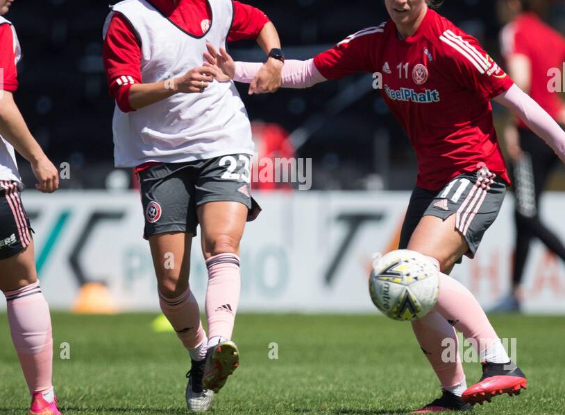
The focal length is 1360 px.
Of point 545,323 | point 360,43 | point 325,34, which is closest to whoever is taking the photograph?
point 360,43

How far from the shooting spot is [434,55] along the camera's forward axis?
5.39 metres

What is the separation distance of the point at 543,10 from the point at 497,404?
6.67 metres

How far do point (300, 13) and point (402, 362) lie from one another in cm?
825

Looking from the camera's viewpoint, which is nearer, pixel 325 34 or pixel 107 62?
pixel 107 62

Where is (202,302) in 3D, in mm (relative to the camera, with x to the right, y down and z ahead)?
(-686, 814, 11678)

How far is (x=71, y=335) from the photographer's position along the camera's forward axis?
977 cm

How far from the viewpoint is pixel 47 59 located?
51.0 feet

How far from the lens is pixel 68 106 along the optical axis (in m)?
15.0

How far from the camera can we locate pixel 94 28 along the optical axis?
15.7 metres

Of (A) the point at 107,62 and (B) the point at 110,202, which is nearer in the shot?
(A) the point at 107,62

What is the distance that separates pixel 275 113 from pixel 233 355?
952cm

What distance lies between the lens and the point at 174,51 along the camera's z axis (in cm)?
578

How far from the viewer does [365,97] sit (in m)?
14.6

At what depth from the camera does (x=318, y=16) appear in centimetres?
1569

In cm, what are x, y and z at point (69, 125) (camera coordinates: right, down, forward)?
(-226, -87, 1446)

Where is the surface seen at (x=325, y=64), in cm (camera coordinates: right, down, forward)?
(18, -61, 578)

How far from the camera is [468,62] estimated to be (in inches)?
210

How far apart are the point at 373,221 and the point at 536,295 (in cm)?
157

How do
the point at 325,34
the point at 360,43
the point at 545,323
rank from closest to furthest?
the point at 360,43 → the point at 545,323 → the point at 325,34

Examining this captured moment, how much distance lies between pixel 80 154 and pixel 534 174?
17.2ft

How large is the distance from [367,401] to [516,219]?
5233 mm

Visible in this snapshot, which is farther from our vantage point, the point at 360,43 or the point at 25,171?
the point at 25,171
